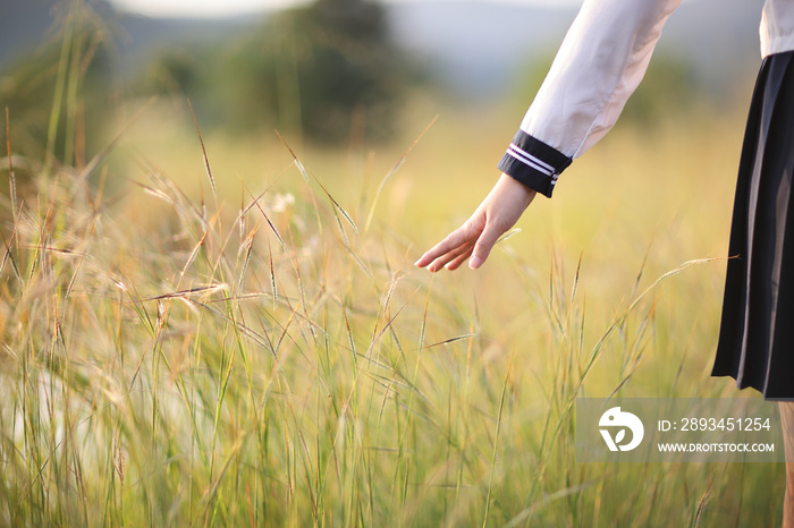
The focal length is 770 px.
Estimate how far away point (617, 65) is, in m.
1.06
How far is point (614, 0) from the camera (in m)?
1.04
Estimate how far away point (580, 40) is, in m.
1.07
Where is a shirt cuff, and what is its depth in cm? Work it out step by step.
Pixel: (533, 163)
Edge pixels: (507, 148), (558, 175)
Apparent size = sqrt((558 - 507)^2 + (175 - 148)^2) = 58 px
Real size ≈ 8.2 cm
Distance from the camera = focal length * real size / apparent size = 770 * 8.2 / 58 = 108.9 cm
